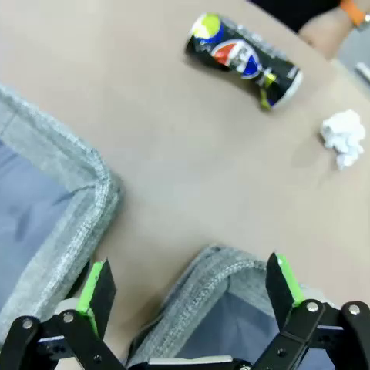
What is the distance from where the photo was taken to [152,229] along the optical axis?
248 millimetres

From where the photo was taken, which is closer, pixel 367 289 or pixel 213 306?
pixel 213 306

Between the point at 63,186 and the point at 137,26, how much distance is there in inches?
7.46

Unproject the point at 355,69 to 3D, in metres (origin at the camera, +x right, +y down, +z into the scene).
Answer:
(1.122, -0.759, 1.525)

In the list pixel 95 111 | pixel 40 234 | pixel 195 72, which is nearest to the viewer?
pixel 40 234

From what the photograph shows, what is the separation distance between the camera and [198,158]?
0.26 metres

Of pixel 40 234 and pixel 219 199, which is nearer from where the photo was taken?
pixel 40 234

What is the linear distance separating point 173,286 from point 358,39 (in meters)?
1.89

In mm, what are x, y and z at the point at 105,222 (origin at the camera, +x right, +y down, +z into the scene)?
(-57, 27, 198)

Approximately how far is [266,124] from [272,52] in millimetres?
74

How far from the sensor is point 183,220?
0.25 m

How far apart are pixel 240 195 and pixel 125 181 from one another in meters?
0.11

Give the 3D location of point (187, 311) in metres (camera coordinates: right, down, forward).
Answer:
(0.002, 0.077, 0.161)

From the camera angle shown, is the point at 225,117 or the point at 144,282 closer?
the point at 144,282

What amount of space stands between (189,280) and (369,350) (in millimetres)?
170

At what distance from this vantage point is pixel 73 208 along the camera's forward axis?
232 millimetres

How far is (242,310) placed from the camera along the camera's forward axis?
0.24 meters

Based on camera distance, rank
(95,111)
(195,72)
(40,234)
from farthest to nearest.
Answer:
(195,72) > (95,111) > (40,234)

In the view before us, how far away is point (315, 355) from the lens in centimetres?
24.6

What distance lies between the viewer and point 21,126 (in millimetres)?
230

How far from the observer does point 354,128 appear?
0.847ft

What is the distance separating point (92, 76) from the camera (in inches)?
10.26

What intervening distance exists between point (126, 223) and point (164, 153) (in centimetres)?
7.3
